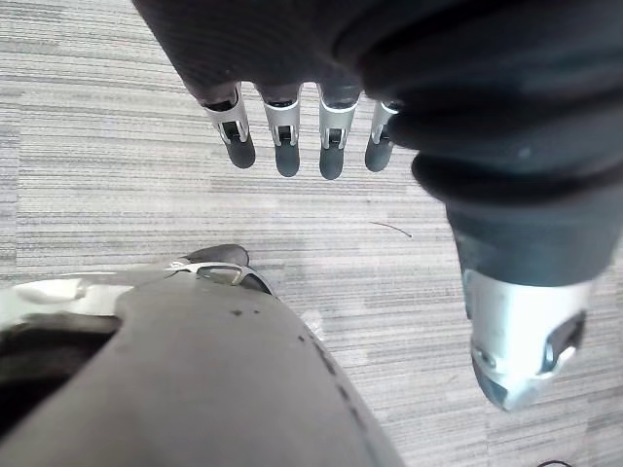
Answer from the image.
For this image, determine the depth of point <547, 326>. Report lengths in cm.
approximately 8.1 centimeters
Camera distance of point <423, 343>? Report lengths in cm.
approximately 65.8 centimeters
What depth does the camera see point <445, 329> at? Report lengths in cm.
approximately 67.3 centimeters
What's the range from the camera to point <308, 283>? Report lengths in cm.
approximately 59.7 centimeters
how about point <425, 92>, is it farther than 3 centimeters from the camera
(Y/N)
Y
Depth estimate for point <46, 338>, please. Report lengths in cm.
approximately 14.1 centimeters
What distance is point <119, 169> from the camera at? Report lengths in cm.
approximately 51.9 centimeters
